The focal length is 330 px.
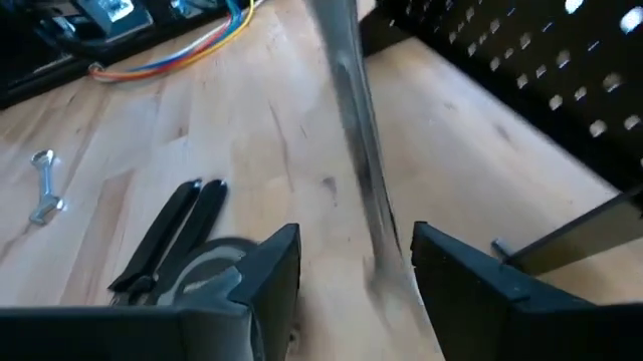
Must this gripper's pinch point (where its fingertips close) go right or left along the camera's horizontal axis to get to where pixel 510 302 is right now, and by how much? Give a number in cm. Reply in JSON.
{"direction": "right", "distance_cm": 2.2}

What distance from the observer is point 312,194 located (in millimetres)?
222

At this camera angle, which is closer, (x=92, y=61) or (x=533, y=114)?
(x=533, y=114)

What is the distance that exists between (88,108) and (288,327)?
0.51 m

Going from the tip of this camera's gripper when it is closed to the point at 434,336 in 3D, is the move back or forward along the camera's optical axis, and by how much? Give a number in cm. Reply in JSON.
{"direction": "forward", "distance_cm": 3.4}

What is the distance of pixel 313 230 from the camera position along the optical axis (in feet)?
0.66

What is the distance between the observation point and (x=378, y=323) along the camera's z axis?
0.15 m

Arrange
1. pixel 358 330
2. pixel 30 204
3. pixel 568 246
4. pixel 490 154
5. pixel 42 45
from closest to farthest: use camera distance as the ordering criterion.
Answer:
pixel 568 246, pixel 358 330, pixel 490 154, pixel 42 45, pixel 30 204

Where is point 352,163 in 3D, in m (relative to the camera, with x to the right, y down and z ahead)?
(0.017, -0.013, 0.231)

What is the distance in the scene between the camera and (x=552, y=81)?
15.8 cm

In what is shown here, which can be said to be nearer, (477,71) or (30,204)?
(477,71)

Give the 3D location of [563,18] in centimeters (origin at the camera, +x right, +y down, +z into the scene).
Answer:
(10.1, -7.0, 13.8)

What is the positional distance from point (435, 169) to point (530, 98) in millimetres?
65

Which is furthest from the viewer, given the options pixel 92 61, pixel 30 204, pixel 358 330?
pixel 92 61

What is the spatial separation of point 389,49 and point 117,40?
51.2 cm

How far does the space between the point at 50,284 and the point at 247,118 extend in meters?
0.20

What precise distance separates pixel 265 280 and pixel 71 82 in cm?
69.5

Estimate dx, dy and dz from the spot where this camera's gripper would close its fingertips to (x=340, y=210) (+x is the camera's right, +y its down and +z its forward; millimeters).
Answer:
(-3, -1, 96)

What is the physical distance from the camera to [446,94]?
253 millimetres

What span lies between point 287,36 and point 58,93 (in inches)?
16.67

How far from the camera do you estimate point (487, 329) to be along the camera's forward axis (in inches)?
2.49

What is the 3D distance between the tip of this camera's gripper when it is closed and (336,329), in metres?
0.07

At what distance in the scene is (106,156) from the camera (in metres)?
0.34

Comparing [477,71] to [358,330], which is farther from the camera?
[477,71]

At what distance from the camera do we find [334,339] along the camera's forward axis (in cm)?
15.4

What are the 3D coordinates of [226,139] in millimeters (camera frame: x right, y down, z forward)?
(-93, -38, 298)

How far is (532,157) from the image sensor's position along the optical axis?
0.19 metres
